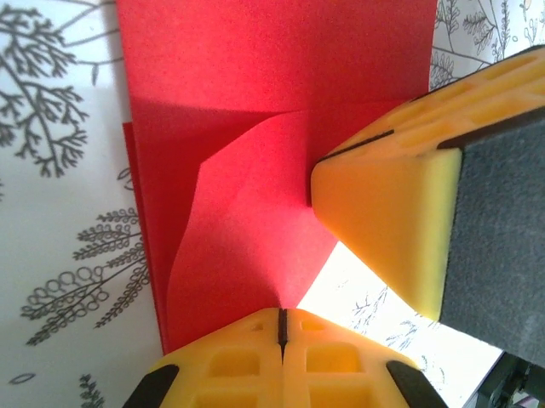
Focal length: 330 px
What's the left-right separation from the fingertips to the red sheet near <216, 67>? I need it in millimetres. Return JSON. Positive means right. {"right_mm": -13}
